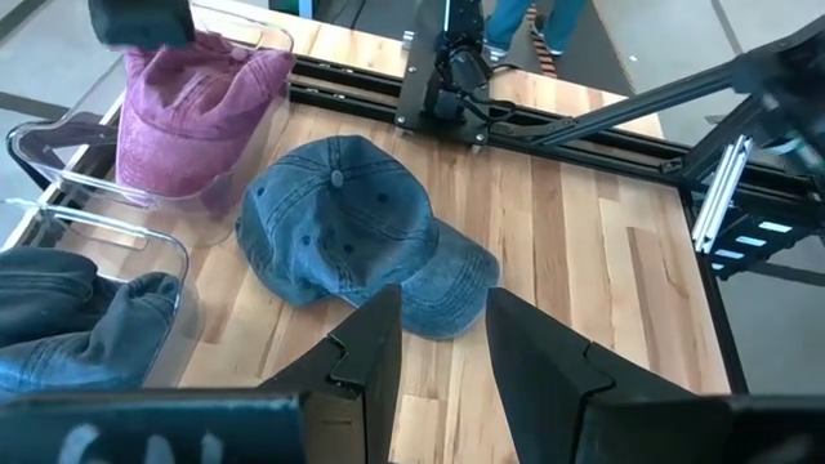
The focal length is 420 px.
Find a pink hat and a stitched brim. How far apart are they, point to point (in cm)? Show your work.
Pink hat: at (204, 88), depth: about 43.9 cm
Stitched brim: at (445, 290), depth: about 42.0 cm
Gap in the image plane: about 33.0 cm
Depth gap = 43.9 - 42.0 = 1.9 cm
Total distance = sqrt(gap in the image plane^2 + depth gap^2) = sqrt(33.0^2 + 1.9^2) = 33.1 cm
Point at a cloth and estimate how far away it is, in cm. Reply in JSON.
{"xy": [84, 324], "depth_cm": 31.7}
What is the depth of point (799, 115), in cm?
42.4
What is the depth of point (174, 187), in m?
0.422
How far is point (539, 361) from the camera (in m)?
0.074
